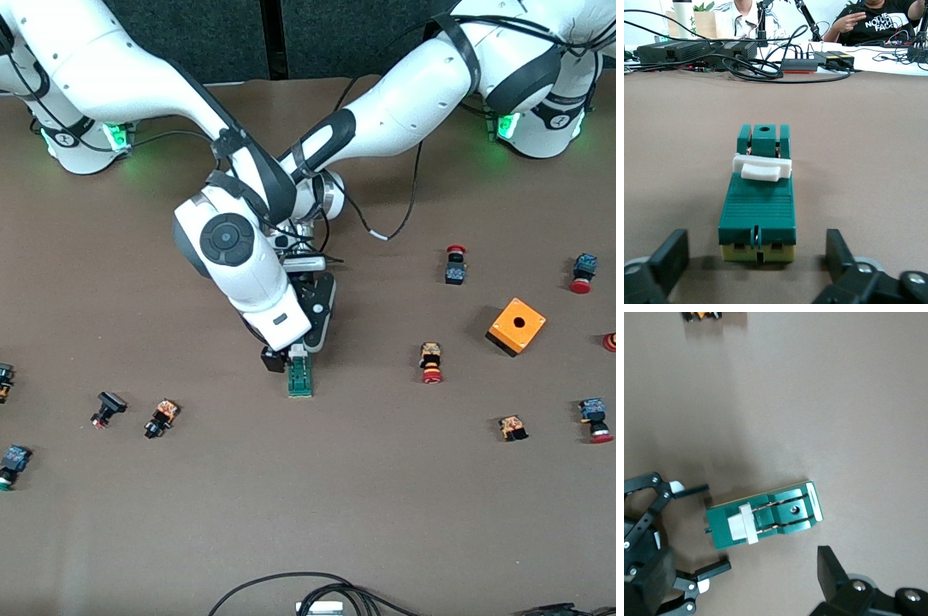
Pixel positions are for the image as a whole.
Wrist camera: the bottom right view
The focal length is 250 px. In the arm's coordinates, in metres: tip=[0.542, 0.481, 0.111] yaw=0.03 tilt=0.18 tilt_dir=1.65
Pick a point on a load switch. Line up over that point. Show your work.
Load switch: pixel (762, 517)
Where the gripper would land: (750, 530)
Gap right in the picture: about 0.012 m
Gap up in the picture: about 0.011 m
Picture right, in the arm's axes = (cos(yaw), sin(yaw)) = (cos(0.03), sin(0.03)) = (1.000, 0.030)
Picture up, in the arm's axes = (-sin(yaw), cos(yaw)) = (-0.030, 1.000)
Move = gap right * picture right + gap up * picture up = 0.012 * (1.000, 0.030) + 0.011 * (-0.030, 1.000) = (0.012, 0.011) m
Goal = tip + move = (0.542, 0.481) + (0.012, 0.011) = (0.554, 0.492) m
Distance to move = sqrt(0.012^2 + 0.011^2) = 0.016 m
Lined up before moving (within 0.02 m)? 0.016 < 0.02, so yes
